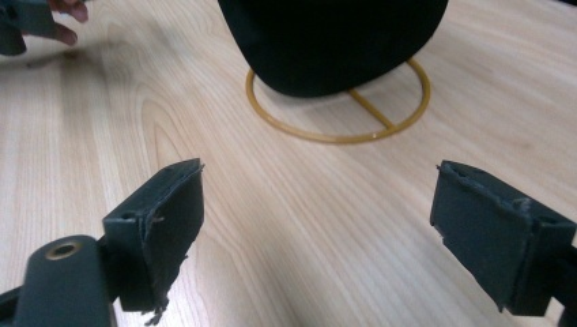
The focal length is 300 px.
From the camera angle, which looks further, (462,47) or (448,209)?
(462,47)

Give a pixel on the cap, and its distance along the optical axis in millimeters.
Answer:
(334, 41), 208 millimeters

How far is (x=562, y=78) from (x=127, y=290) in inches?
14.03

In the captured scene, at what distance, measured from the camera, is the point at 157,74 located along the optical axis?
28.6 centimetres

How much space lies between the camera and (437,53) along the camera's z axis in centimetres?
29.4

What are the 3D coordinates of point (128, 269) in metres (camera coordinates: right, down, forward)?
(-0.035, 0.023, 0.065)

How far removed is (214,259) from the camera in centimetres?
16.4

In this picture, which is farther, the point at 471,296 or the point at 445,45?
the point at 445,45

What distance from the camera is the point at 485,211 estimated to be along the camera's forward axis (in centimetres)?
7.3

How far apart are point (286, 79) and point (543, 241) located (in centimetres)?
18.5

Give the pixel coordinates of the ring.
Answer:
(340, 108)

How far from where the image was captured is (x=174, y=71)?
28.8 cm

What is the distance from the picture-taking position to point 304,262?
0.161 m

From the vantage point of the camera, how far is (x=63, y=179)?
0.204m

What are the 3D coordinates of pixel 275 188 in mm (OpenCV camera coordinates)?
(-8, 17, 194)

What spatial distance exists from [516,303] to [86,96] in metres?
0.322

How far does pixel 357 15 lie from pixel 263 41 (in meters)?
0.066

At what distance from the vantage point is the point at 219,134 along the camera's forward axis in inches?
8.98

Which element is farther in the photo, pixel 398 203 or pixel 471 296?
pixel 398 203
